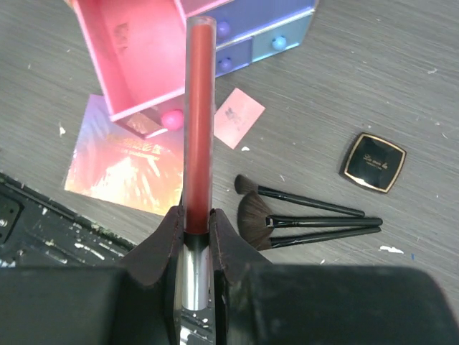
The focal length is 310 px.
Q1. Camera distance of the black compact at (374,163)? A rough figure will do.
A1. 40cm

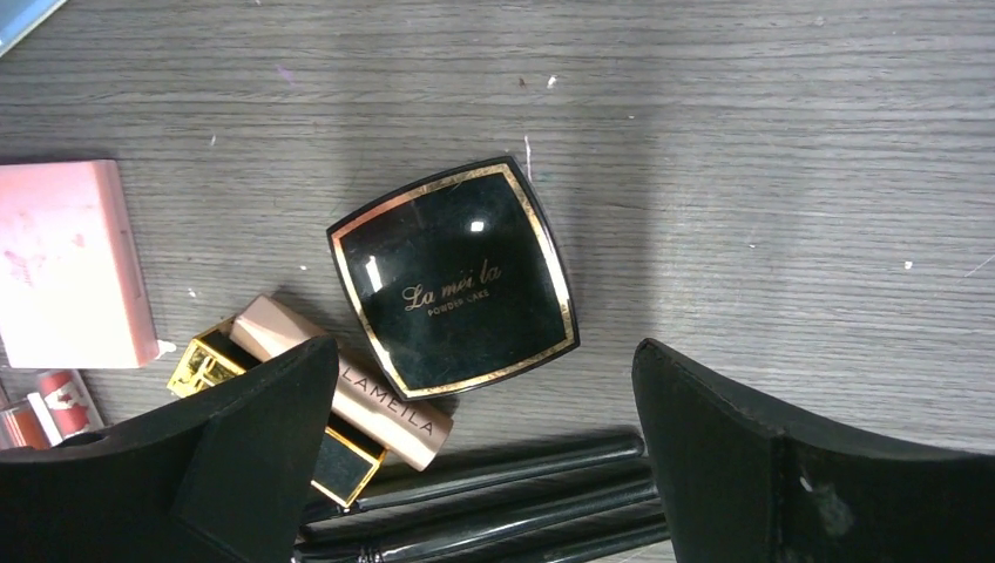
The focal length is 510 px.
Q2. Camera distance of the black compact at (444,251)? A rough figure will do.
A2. 15cm

